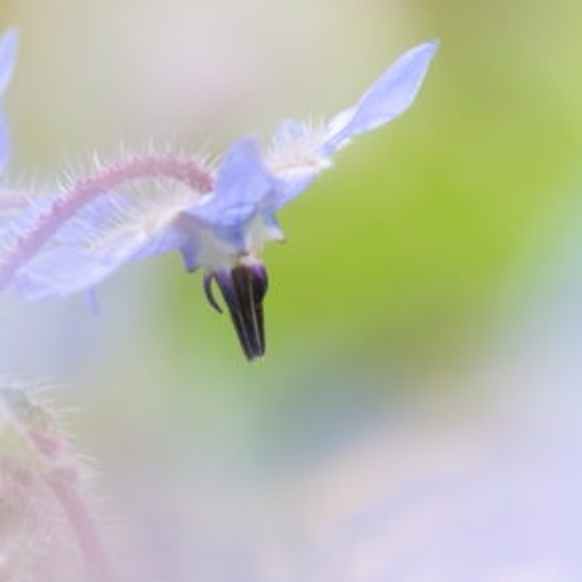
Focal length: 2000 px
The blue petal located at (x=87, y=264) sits 0.12 meters from the camera.
